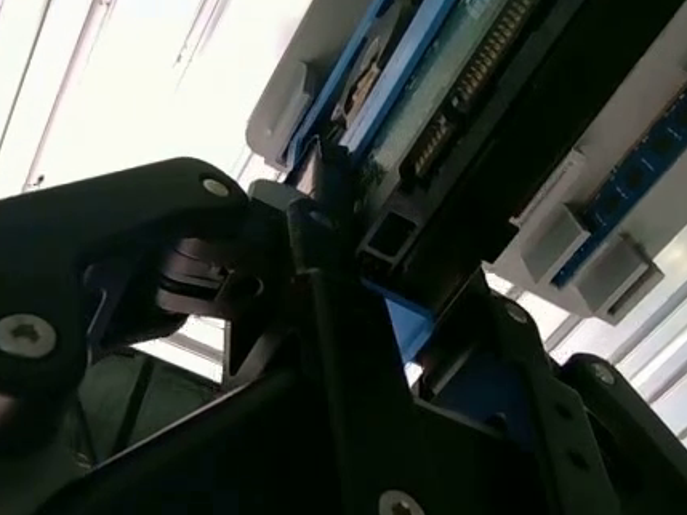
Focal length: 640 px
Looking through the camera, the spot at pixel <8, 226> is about 0.08 metres away.
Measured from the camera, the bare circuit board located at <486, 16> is 0.11 metres away.
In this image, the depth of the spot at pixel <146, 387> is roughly 1.39 metres.
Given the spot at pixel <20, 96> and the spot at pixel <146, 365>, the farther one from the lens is the spot at pixel <146, 365>.
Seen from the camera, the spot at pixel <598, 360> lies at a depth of 0.12 metres.
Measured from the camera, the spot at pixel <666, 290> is 0.34 metres away.
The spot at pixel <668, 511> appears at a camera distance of 0.10 metres.
